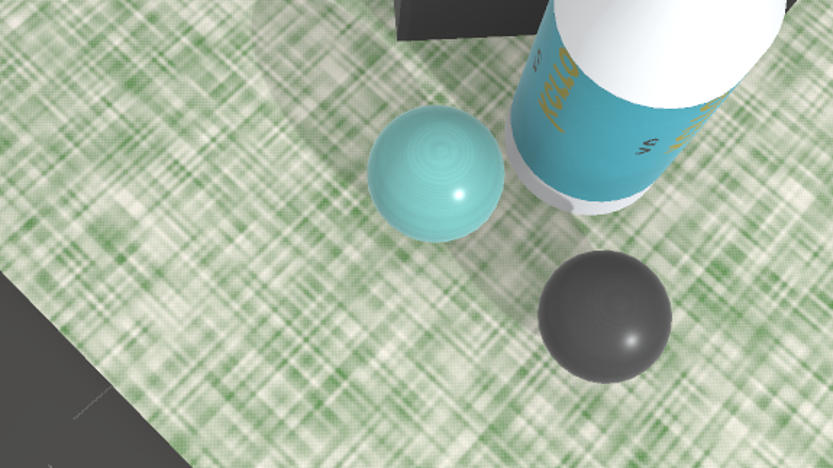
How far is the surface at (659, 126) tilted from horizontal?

Approx. 90 degrees.

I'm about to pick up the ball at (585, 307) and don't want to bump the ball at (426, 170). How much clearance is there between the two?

Approx. 2.6 centimetres.

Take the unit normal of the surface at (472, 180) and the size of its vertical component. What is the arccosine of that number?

Approx. 36 degrees.

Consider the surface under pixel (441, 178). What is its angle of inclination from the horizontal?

Approx. 23 degrees.

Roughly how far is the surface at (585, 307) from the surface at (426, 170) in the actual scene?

Approx. 6.0 centimetres.

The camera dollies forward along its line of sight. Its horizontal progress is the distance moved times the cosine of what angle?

Approx. 74 degrees.

